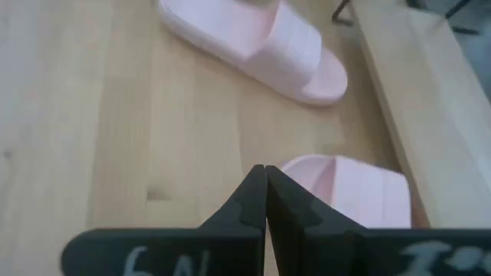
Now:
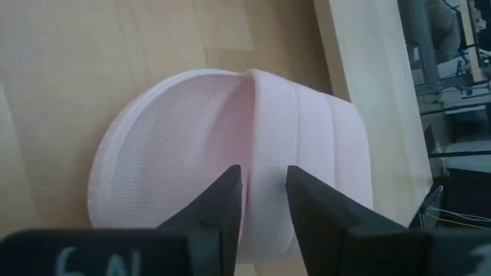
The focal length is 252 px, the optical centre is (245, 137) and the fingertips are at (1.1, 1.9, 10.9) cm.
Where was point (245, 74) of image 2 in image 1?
[331, 157]
